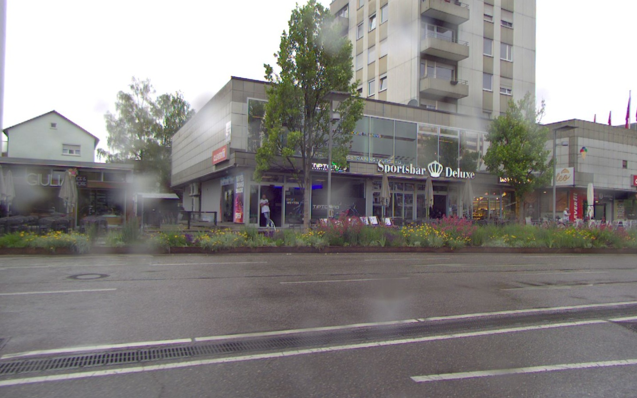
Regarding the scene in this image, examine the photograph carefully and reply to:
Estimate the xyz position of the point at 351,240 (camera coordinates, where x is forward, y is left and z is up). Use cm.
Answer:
(1510, -115, -139)

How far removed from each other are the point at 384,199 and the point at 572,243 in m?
9.27

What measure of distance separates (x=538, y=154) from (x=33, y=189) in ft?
116

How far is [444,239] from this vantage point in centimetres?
1584

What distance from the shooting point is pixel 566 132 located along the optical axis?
31.4 meters

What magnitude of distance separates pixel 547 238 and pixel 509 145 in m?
11.9

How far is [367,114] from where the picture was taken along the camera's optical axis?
89.4ft

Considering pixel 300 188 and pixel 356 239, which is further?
pixel 300 188

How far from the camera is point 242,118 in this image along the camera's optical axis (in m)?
23.6

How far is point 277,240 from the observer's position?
14617 mm

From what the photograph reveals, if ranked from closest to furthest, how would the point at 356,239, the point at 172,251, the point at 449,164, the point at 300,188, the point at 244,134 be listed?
the point at 172,251
the point at 356,239
the point at 300,188
the point at 244,134
the point at 449,164

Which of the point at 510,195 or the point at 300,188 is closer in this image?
the point at 300,188

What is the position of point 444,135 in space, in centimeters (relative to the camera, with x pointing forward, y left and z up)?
(3306, -951, 460)

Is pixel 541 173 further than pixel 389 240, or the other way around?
pixel 541 173

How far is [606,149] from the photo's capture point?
33.1 m

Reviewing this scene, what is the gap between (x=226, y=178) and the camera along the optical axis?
87.3ft

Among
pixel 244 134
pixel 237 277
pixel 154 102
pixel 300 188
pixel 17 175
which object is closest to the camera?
pixel 237 277

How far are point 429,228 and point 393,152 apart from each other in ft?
41.2

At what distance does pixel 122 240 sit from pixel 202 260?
3.66m

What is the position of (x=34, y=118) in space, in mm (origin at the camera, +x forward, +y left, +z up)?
(52963, 34350, 9307)

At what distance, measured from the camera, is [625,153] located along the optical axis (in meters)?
34.1

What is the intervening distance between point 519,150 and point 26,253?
25.4 metres

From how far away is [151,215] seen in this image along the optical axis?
21.8 m
